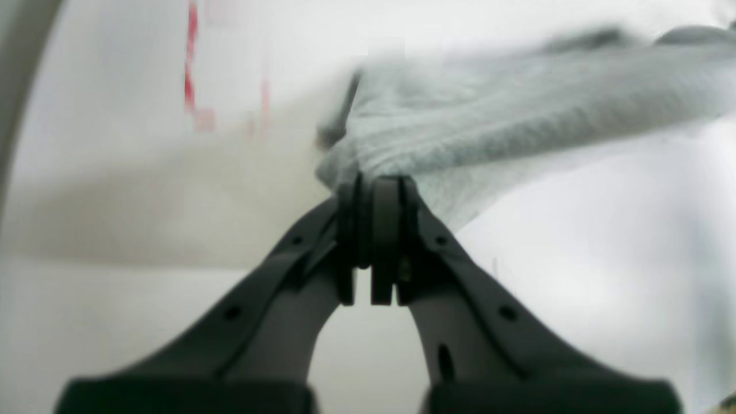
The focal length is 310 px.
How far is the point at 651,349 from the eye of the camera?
31.1 cm

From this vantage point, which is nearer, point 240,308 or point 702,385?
point 240,308

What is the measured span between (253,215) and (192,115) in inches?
4.73

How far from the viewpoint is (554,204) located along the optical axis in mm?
345

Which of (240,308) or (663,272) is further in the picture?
(663,272)

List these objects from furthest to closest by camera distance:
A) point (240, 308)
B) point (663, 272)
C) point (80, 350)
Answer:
point (663, 272), point (80, 350), point (240, 308)

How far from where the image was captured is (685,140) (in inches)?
15.82

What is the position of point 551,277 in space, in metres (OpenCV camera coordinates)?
(0.181, 0.069, 0.318)

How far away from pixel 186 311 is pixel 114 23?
308mm

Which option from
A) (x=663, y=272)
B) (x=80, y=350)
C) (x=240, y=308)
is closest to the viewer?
(x=240, y=308)

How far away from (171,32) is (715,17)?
2.540ft

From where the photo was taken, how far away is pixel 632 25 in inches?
17.26

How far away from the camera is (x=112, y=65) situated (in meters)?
0.306

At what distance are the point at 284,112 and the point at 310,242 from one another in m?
0.278

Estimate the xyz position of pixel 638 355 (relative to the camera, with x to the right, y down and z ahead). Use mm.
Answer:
(264, 144, 307)

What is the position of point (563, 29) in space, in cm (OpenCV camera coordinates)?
(25.4, -24.4, 41.7)

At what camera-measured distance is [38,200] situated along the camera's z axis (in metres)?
0.265

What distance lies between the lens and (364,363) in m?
0.268

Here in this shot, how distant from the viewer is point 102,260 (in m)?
0.263

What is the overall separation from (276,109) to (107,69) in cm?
16.7

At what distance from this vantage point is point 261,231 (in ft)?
0.954

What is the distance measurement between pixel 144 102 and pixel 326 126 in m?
0.177
